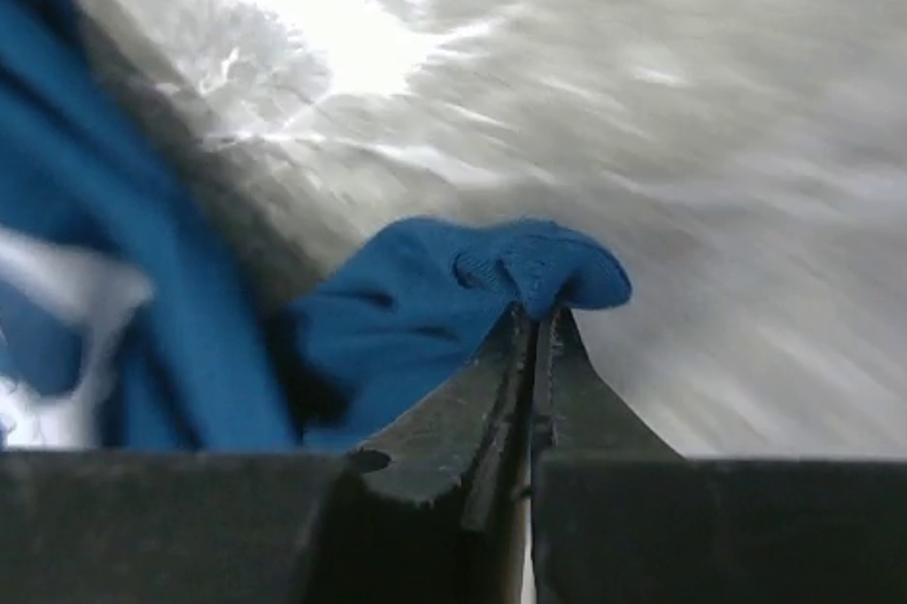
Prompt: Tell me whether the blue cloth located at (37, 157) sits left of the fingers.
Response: Yes.

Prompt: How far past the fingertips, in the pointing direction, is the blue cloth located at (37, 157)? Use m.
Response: 0.072 m more.

